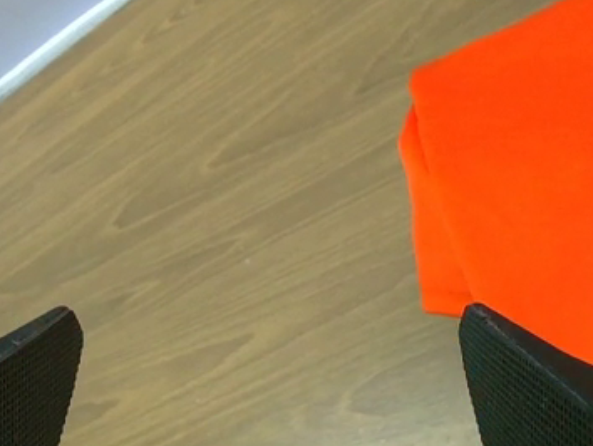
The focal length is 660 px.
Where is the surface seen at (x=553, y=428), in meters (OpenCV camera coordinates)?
(0.038, 0.030, 0.096)

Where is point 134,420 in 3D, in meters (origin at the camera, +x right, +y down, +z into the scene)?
(-0.119, 0.145, 0.481)

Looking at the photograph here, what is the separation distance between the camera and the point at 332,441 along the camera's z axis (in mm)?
386

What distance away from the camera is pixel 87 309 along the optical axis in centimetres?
54.8

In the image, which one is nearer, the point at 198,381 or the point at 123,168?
the point at 198,381

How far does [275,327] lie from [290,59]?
0.204 m

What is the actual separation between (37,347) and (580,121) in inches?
9.34

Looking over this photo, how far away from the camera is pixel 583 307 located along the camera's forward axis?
24.8 centimetres

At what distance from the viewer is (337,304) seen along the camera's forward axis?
41.2cm

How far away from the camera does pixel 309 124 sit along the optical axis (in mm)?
469

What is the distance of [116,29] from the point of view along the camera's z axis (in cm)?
64.9

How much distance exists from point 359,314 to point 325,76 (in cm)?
17.8

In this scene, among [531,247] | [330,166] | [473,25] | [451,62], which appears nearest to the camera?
[531,247]

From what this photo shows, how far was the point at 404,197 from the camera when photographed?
40.7cm

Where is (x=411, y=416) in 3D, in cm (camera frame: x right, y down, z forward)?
(6.4, 10.8, 36.4)

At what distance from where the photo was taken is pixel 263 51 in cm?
51.8

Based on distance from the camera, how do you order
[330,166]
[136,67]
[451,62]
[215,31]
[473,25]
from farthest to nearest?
[136,67]
[215,31]
[330,166]
[473,25]
[451,62]

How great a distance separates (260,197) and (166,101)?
0.154m

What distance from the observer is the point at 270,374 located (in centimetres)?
42.5

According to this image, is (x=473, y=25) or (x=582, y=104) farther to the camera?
(x=473, y=25)

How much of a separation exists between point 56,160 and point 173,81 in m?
0.158

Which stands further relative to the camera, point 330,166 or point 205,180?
point 205,180

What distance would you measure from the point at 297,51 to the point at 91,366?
0.296m
